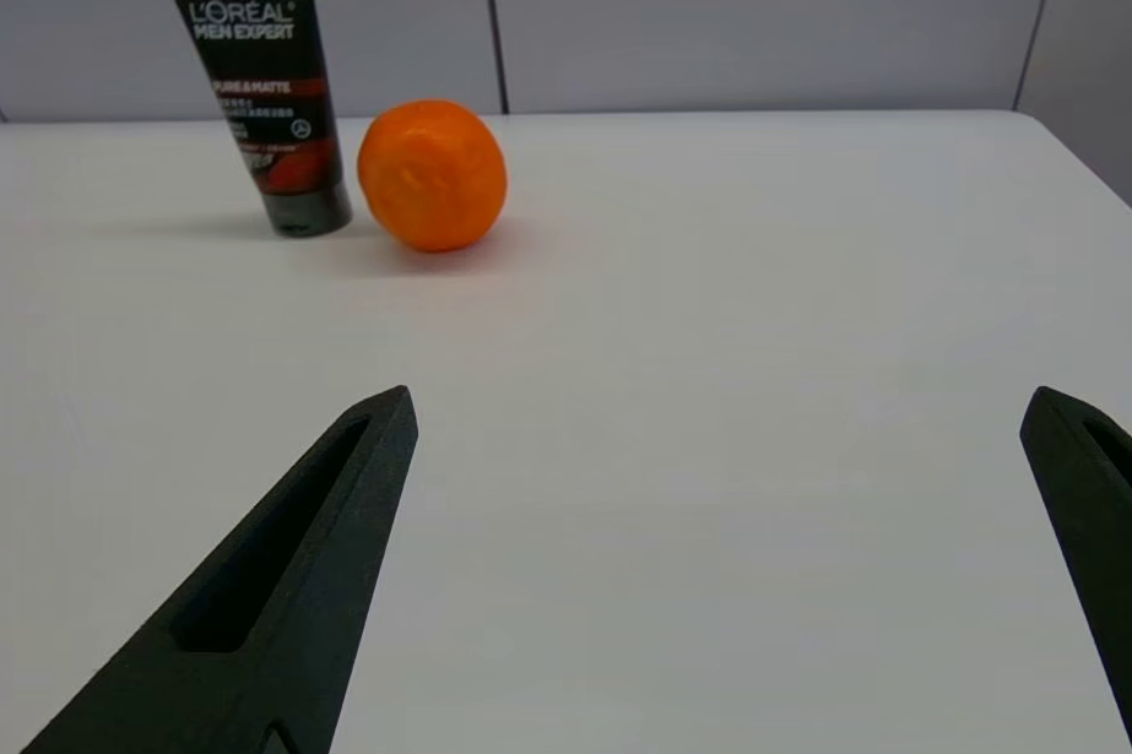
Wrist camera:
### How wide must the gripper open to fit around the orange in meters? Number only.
0.073

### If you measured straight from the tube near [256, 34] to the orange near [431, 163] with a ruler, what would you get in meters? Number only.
0.109

